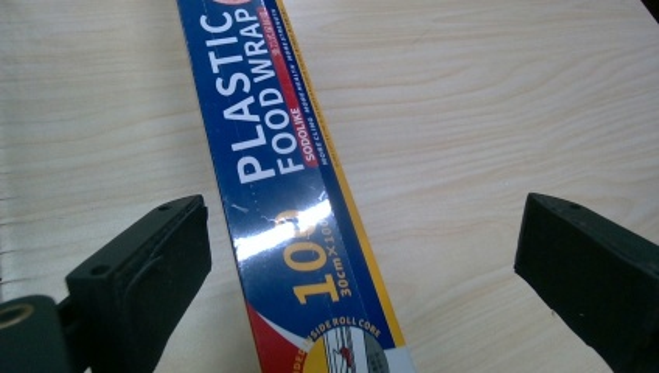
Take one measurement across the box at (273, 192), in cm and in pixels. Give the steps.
Real size ≈ 4.8 cm
Opposite edges: (225, 209), (341, 170)
Size in pixels = √((341 - 225)² + (209 - 170)²) = 122 px
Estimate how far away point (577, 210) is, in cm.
7.9
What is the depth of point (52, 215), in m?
0.15
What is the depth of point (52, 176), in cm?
16.0
